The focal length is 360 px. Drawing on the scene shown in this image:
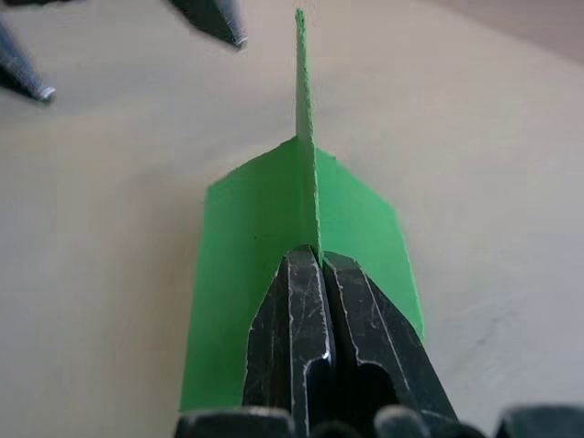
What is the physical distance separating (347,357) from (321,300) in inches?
0.46

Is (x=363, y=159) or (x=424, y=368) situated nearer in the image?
(x=424, y=368)

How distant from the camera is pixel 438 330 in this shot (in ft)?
0.399

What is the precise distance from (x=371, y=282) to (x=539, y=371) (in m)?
0.080

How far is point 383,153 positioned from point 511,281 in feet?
0.255

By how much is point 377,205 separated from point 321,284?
3.47 inches

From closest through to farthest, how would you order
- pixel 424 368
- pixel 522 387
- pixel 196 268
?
pixel 424 368 < pixel 522 387 < pixel 196 268

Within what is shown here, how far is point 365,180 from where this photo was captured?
16.3cm

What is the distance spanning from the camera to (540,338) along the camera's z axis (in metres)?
0.118

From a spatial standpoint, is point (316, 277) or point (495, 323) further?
point (495, 323)

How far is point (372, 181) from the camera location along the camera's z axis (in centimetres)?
16.3

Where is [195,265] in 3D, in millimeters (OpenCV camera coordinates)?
(-40, 19, 148)

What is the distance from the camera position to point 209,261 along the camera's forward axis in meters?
0.141

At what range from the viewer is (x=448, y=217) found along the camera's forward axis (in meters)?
0.148

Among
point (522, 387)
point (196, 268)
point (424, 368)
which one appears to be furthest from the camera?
point (196, 268)

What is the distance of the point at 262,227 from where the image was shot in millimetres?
125

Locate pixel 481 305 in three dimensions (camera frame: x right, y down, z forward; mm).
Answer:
(67, 30, 126)

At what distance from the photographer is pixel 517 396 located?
10.8cm

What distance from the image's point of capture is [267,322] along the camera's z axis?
0.219 feet

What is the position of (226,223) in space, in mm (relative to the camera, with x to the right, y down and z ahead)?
(-25, 2, 140)

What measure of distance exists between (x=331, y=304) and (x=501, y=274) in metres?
0.094
